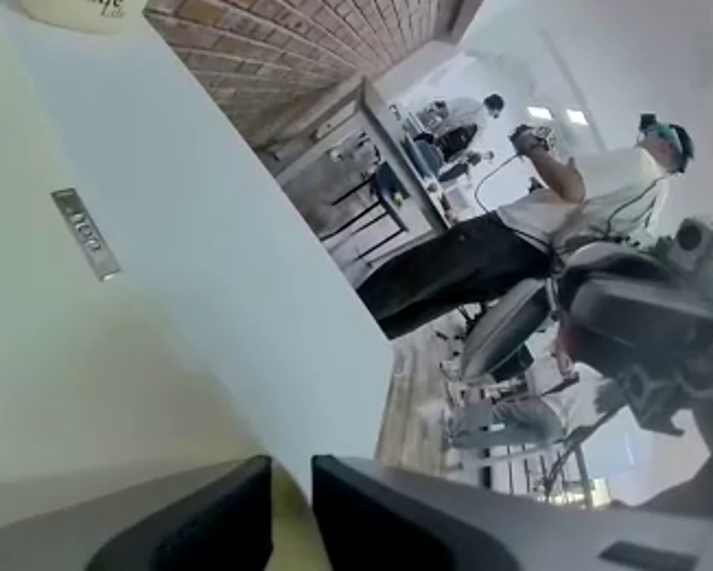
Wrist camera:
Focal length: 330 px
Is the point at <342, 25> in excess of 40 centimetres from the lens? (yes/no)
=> Yes.
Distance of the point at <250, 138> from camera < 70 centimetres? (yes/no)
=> No.
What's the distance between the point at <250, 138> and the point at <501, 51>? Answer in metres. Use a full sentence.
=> The Euclidean distance from the point at <250, 138> to the point at <501, 51> measures 2.656 metres.
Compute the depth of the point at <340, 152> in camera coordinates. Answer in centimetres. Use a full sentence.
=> The point at <340, 152> lies at roughly 314.5 centimetres from the camera.
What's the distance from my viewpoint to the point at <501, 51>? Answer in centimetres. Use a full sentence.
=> Seen from the camera, the point at <501, 51> lies at a depth of 269.6 centimetres.
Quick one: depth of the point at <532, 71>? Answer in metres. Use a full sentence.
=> The point at <532, 71> lies at roughly 2.767 metres from the camera.
